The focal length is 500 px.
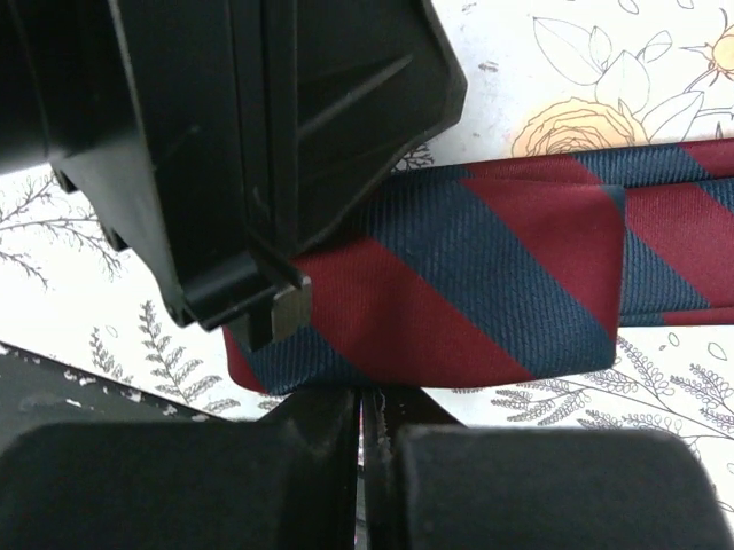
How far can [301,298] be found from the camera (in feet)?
0.22

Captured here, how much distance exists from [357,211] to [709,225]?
0.10 meters

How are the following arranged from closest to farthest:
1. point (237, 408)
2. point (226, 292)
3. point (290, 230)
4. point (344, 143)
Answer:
1. point (226, 292)
2. point (290, 230)
3. point (344, 143)
4. point (237, 408)

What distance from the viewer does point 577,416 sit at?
15.0cm

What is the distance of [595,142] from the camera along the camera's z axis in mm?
145

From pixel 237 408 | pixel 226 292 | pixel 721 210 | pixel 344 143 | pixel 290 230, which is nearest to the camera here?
pixel 226 292

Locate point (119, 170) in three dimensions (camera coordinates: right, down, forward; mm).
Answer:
(-28, -12, 55)

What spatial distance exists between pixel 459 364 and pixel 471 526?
0.259ft

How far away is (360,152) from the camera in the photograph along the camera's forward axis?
0.11 meters

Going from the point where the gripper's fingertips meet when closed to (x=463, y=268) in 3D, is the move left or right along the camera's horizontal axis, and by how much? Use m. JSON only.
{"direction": "right", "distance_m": 0.022}

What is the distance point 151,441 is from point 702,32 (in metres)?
0.17

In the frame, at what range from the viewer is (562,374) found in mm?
112

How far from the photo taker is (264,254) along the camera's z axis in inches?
2.69

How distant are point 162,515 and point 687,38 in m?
0.17

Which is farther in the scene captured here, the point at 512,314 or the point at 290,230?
the point at 512,314

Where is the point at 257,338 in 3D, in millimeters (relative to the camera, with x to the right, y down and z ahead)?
(-15, 8, 66)

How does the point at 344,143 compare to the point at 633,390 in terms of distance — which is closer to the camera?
the point at 344,143

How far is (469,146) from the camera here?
14.7cm

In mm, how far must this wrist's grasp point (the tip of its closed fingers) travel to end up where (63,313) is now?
98

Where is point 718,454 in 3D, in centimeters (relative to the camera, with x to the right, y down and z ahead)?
(10.6, 5.4, 14.8)

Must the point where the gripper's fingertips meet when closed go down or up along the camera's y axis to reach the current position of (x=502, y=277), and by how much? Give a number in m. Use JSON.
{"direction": "up", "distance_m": 0.019}

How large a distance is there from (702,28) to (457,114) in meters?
0.08

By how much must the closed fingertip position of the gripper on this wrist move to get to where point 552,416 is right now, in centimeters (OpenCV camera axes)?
(5.8, 2.3, 0.1)

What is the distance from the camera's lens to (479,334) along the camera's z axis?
0.351 ft

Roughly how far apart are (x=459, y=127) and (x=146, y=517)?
13.7cm

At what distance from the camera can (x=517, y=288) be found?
0.11 meters

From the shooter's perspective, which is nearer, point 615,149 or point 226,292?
point 226,292
